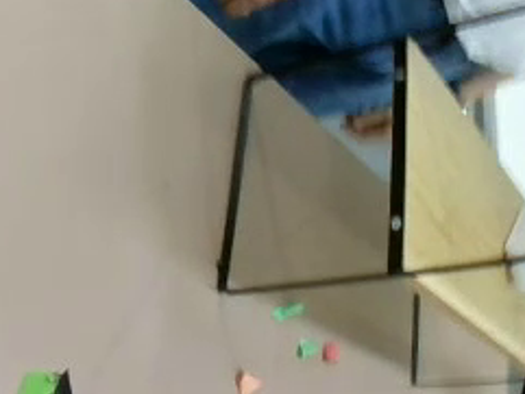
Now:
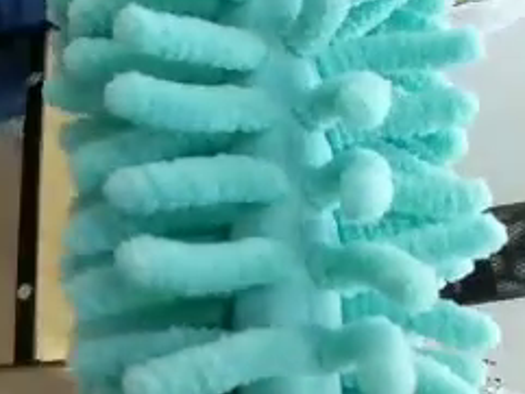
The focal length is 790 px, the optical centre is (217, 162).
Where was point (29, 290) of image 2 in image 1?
[399, 223]
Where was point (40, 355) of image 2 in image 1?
[407, 270]
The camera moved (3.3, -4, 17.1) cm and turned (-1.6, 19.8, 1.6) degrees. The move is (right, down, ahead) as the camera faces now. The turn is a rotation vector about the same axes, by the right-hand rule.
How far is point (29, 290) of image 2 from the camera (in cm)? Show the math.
Match in image 1: (399, 223)
Lens distortion: too large to triangulate
Estimated depth ≈ 39.4 cm
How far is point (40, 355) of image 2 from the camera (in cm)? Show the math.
Match in image 1: (407, 270)
Lens distortion: too large to triangulate
Estimated depth ≈ 38.4 cm
